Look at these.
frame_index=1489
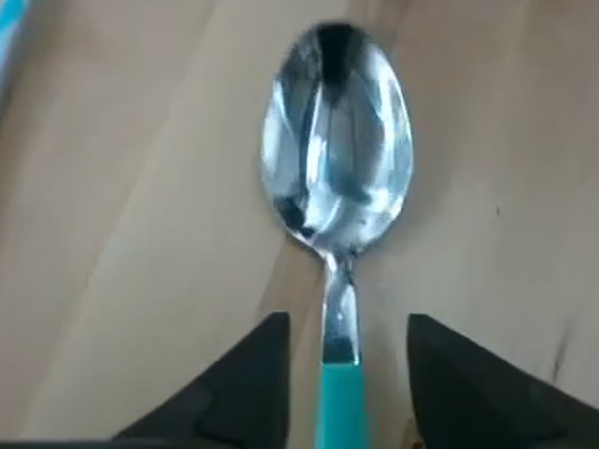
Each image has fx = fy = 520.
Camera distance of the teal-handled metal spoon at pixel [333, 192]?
4.9 in
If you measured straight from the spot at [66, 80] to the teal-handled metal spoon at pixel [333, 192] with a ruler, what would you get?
3.4 in
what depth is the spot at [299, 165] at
4.9 in
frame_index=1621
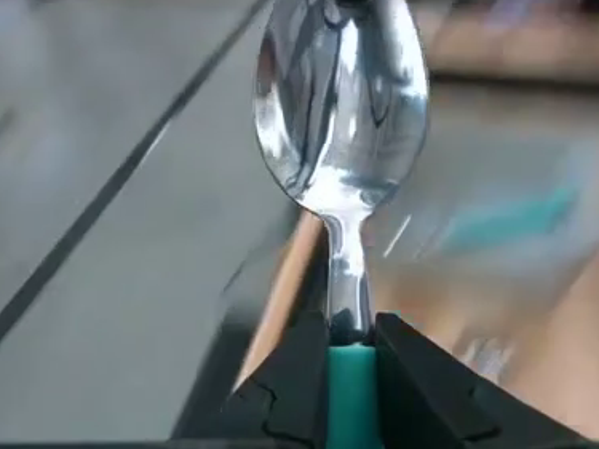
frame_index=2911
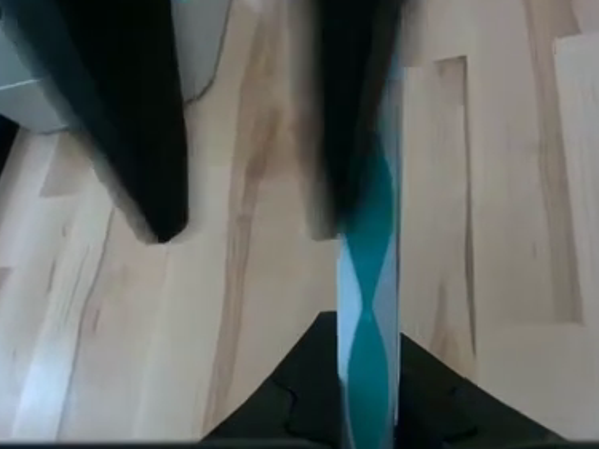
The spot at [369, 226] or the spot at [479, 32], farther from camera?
The spot at [479, 32]
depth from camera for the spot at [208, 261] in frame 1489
5.3 in
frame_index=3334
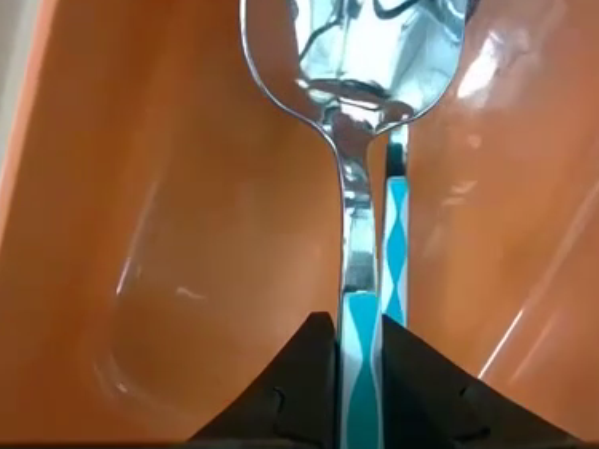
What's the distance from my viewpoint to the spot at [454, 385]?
2.8 in
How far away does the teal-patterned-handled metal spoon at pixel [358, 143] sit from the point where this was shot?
3.9 in
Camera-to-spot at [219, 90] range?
5.1 in
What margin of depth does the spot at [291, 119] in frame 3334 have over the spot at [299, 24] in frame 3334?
1.5 in
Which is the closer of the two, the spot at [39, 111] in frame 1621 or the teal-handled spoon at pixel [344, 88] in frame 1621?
The teal-handled spoon at pixel [344, 88] in frame 1621
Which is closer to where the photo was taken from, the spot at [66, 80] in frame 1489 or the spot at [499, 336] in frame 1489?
The spot at [499, 336] in frame 1489
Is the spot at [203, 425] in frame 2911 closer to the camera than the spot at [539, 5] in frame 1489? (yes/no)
No
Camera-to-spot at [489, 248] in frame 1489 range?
5.3 in
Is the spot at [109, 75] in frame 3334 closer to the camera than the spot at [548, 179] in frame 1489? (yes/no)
Yes
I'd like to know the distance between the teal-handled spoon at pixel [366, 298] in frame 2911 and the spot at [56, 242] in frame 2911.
13.2 in
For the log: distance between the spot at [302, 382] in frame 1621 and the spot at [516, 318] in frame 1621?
14.4 in
